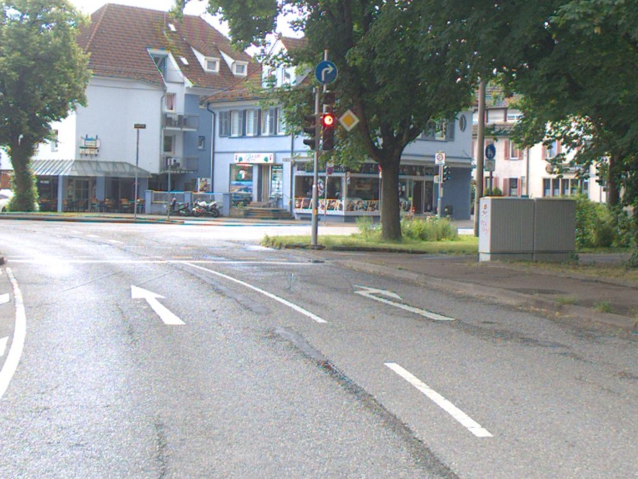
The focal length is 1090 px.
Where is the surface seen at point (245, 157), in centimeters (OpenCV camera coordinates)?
(-476, -503, 6975)

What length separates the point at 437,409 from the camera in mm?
7692

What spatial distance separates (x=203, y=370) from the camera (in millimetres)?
9405

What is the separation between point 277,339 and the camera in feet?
36.9

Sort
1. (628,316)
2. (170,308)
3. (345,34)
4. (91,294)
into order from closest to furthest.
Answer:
1. (628,316)
2. (170,308)
3. (91,294)
4. (345,34)

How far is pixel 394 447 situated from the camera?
671 centimetres

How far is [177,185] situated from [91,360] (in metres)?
68.8

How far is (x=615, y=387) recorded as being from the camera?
8.55 m

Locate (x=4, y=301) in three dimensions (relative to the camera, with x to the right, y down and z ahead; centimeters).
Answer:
(-424, 80, 1463)

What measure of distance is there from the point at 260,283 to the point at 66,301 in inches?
145

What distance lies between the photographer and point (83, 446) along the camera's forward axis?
21.7ft

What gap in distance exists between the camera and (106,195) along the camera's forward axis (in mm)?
75855

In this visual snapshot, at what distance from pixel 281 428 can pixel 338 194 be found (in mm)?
56681

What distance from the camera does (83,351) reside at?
1044 cm

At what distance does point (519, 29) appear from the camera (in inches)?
706

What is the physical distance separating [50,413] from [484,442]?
3.02 meters

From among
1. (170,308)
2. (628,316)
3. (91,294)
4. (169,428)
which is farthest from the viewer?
(91,294)

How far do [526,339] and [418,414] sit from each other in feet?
13.1

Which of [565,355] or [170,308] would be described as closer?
[565,355]

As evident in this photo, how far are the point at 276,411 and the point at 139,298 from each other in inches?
308

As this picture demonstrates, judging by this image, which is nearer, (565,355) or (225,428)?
(225,428)

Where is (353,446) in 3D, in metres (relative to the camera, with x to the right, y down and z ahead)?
(0.21, 1.21, 6.69)

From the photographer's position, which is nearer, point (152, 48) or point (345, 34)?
point (345, 34)
